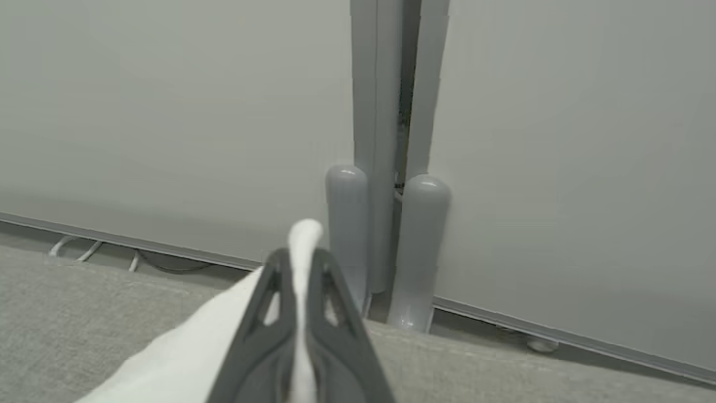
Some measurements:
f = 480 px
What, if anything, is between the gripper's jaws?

A piece of white cloth-like material

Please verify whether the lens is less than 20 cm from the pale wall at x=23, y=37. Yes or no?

No

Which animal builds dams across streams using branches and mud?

The beaver builds dams from branches and mud.

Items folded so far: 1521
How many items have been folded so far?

So far, 1521 items have been folded.

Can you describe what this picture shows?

A dark gripper pinches something soft and white above a grey fabric-like surface, in front of pale upright panels with rounded grey posts between them.

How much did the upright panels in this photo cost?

I can't tell what the panels cost from a photo.

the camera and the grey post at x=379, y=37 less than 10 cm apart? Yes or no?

No

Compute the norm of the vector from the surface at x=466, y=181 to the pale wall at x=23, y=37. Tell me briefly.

Approximately 39.9 cm.

